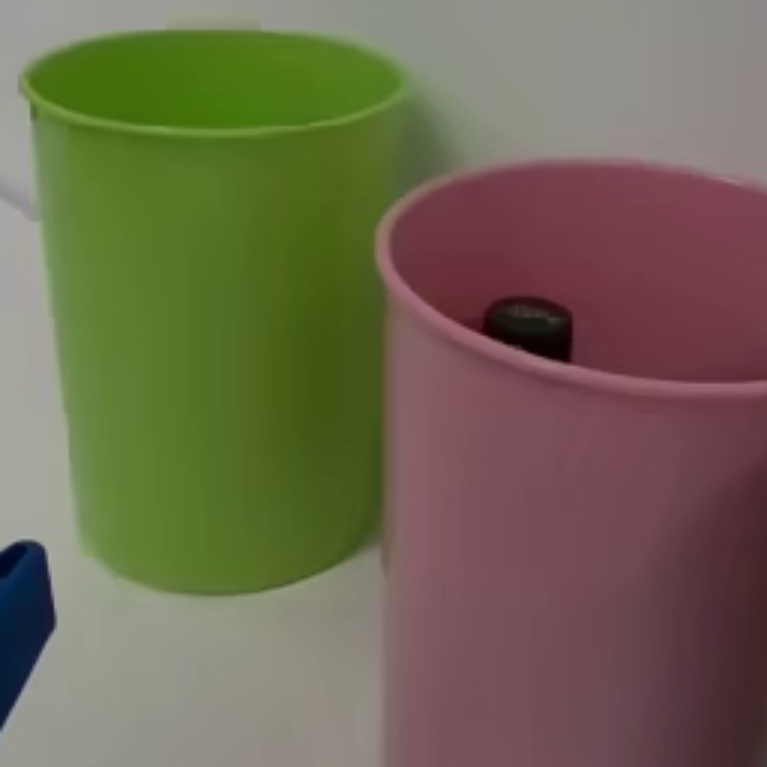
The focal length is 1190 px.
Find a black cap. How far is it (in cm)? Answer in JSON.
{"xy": [531, 325], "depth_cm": 41.7}
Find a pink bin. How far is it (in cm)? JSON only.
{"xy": [591, 630], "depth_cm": 32.1}
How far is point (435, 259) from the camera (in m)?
0.41
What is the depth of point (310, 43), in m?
0.58
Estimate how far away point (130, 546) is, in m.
0.52
